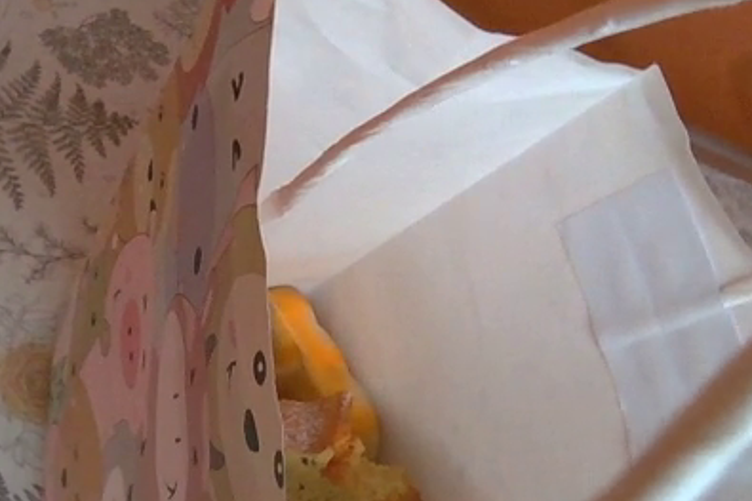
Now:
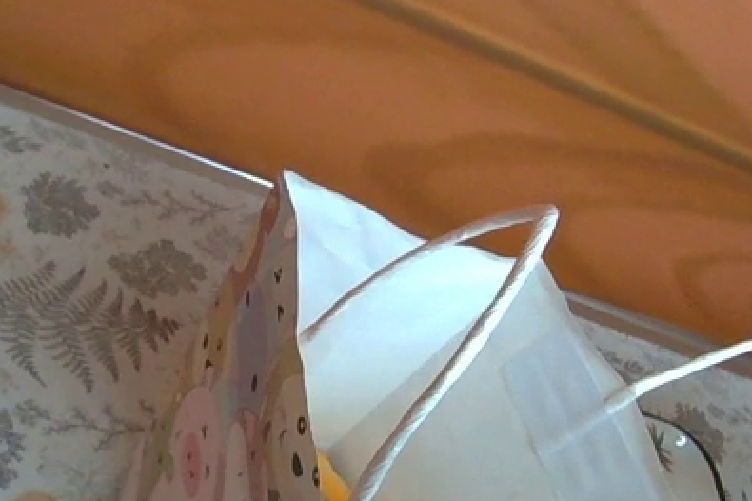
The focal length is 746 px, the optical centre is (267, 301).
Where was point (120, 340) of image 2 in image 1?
[58, 141]
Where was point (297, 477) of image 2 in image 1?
[259, 452]
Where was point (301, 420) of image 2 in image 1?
[260, 357]
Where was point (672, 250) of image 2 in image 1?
[737, 46]
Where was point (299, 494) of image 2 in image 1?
[261, 482]
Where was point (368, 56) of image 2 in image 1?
out of view
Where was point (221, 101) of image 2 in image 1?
out of view
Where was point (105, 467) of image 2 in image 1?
[39, 302]
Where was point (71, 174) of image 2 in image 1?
out of view
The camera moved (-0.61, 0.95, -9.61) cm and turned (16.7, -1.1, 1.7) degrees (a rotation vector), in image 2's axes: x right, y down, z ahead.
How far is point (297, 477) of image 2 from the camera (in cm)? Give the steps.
Match in image 1: (259, 452)
Lens distortion: small
With the camera's turn undone = (259, 452) rotated by (-16.7, 1.1, -1.7) degrees = (282, 700)
Disparity in y = 700 - 477 = 223 px
Pixels from centre = 700 - 301 = 399 px
Depth = (focal length * move down - pixels from centre * move ahead) / disparity = (746 * 0.95 - 399 * (-9.61)) / 223 = (708.7 - (-3834.39)) / 223 = 4543.09 / 223 = 20.4 cm
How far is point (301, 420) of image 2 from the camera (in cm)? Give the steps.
Match in image 1: (260, 357)
Lens distortion: small
With the camera's turn undone = (260, 357) rotated by (-16.7, 1.1, -1.7) degrees = (280, 587)
Disparity in y = 587 - 420 = 167 px
Pixels from centre = 587 - 301 = 286 px
Depth = (focal length * move down - pixels from centre * move ahead) / disparity = (746 * 0.95 - 286 * (-9.61)) / 167 = (708.7 - (-2748.46)) / 167 = 3457.16 / 167 = 20.7 cm
